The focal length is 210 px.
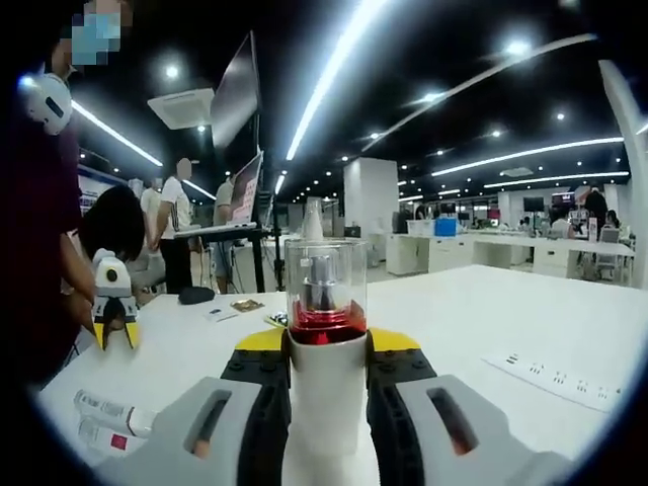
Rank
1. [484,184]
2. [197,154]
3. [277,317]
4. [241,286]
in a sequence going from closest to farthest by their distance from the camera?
[277,317] < [241,286] < [197,154] < [484,184]

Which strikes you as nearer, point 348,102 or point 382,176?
point 348,102

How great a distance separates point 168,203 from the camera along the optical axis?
3.955ft

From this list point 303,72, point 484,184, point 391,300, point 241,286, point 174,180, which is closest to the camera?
point 391,300

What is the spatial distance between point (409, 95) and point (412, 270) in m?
2.83

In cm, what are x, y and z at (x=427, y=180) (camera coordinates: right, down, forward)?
(263.0, -150.9, 510.5)

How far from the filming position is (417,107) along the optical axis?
271.0 cm

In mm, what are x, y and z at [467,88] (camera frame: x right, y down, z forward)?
(1916, -2059, 1938)

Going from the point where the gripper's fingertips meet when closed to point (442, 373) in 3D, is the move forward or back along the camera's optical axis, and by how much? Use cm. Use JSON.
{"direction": "forward", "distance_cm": 5.8}

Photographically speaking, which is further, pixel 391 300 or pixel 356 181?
pixel 356 181

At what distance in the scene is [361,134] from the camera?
151.10 inches

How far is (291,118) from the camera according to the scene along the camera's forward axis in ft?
10.34

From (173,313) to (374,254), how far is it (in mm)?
4263

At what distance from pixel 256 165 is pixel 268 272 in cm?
131.2

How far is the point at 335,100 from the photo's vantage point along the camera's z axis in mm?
2754

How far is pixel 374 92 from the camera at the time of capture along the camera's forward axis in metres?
2.49

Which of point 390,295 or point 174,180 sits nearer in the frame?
point 390,295

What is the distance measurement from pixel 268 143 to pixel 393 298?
4.33m

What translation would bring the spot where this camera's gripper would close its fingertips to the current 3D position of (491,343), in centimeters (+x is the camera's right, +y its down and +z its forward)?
(22.4, 9.8, 8.5)

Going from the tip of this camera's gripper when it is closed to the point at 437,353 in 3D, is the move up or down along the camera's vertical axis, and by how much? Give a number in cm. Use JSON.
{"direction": "down", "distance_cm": 10.0}

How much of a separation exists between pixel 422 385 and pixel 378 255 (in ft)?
14.76

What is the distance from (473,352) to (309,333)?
0.851ft

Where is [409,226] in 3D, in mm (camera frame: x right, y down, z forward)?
(1304, -183, 3270)

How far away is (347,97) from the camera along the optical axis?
8.744 feet

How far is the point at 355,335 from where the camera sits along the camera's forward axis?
0.09 meters

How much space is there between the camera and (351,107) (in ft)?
9.63

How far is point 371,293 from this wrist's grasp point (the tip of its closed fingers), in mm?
415
